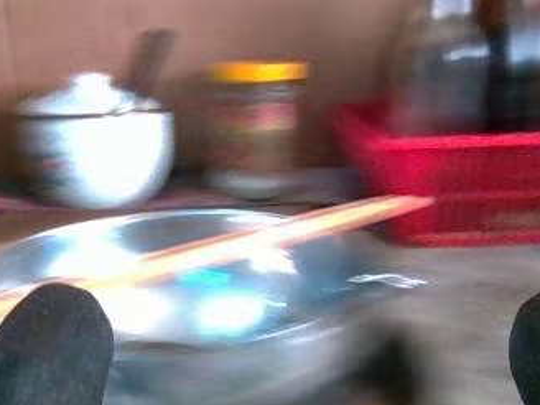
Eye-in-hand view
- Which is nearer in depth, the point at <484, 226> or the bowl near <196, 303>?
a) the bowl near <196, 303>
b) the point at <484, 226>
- a) the bowl near <196, 303>
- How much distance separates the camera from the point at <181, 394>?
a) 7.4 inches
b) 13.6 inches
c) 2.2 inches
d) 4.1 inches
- a) 7.4 inches
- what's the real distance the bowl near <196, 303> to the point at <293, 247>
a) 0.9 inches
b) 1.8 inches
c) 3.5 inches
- b) 1.8 inches
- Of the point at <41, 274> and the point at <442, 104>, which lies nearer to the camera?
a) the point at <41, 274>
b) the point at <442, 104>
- a) the point at <41, 274>
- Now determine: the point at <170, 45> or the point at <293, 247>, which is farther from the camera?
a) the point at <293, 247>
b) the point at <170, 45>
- b) the point at <170, 45>
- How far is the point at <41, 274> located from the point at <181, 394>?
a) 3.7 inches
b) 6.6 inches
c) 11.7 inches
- a) 3.7 inches
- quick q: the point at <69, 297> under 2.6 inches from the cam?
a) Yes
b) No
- b) No
